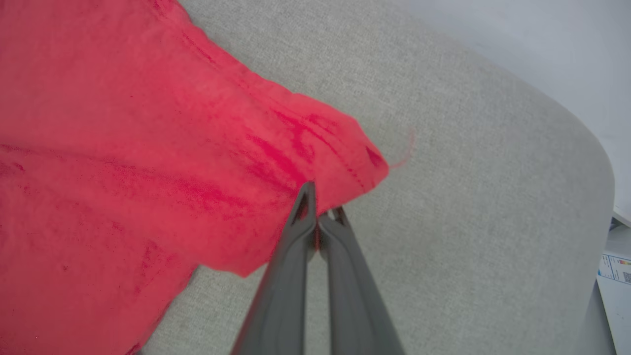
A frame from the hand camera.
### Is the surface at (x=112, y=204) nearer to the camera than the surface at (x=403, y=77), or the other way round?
Comparing the surface at (x=403, y=77) with the surface at (x=112, y=204), the nearer to the camera is the surface at (x=112, y=204).

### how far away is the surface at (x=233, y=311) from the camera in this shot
The distance between the lens and the surface at (x=233, y=311) is 16.9 cm.

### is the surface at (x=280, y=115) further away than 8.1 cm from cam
yes

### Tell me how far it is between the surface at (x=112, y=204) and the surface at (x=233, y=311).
Between the surface at (x=112, y=204) and the surface at (x=233, y=311), the distance is 11.0 cm.

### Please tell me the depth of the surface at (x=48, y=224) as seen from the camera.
Measured from the camera, the surface at (x=48, y=224) is 15.4 cm away.

